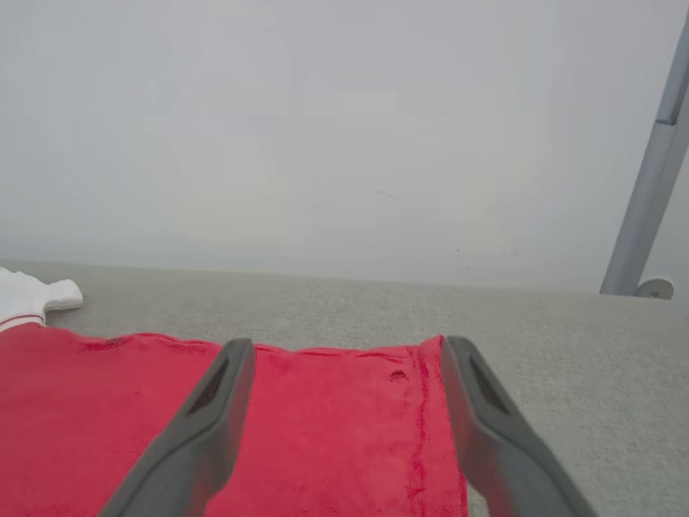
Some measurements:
Work out how far the slanted metal post at pixel (x=673, y=113) is from the camera's viewpoint. Answer in centimeters.
about 46.7 cm

What distance separates the pale wall at pixel (x=300, y=77) from the camera? Answer in centimeters.
about 47.1 cm

Work out which of the spot at pixel (x=146, y=270) and the spot at pixel (x=472, y=134) is closer to the camera.
the spot at pixel (x=146, y=270)

